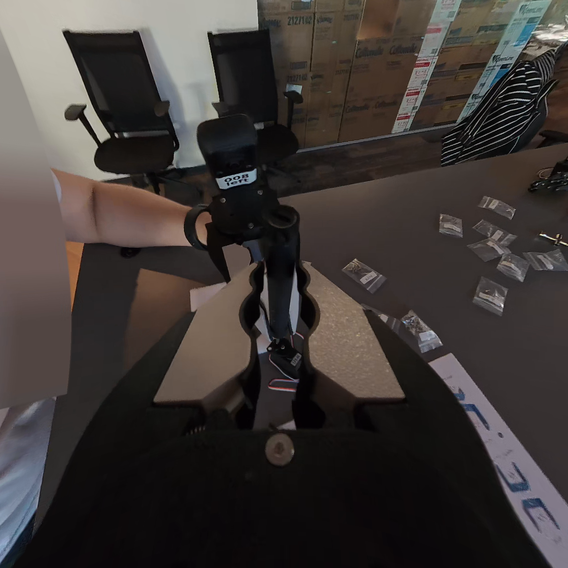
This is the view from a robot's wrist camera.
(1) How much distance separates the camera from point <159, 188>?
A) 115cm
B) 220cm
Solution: B) 220cm
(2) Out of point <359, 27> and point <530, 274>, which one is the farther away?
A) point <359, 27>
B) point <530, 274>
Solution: A) point <359, 27>
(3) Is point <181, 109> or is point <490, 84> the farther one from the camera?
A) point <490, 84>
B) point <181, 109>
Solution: A) point <490, 84>
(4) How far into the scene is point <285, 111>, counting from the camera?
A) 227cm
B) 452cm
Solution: A) 227cm
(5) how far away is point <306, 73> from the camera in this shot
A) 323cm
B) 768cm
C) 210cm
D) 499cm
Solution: C) 210cm
